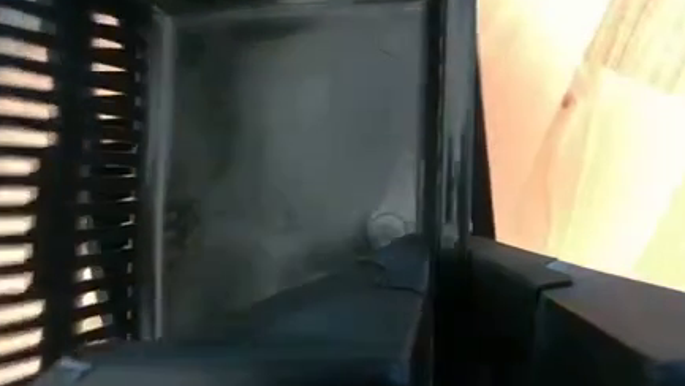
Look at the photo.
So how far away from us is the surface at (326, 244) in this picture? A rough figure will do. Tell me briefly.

The camera is 18 centimetres from the surface at (326, 244).

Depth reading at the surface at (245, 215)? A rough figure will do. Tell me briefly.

Around 19 centimetres.

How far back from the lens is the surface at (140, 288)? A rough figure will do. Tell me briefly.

Depth: 19 centimetres.

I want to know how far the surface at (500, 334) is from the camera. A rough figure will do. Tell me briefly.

Roughly 7 centimetres.

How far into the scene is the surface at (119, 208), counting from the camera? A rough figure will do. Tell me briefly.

Its depth is about 18 centimetres.

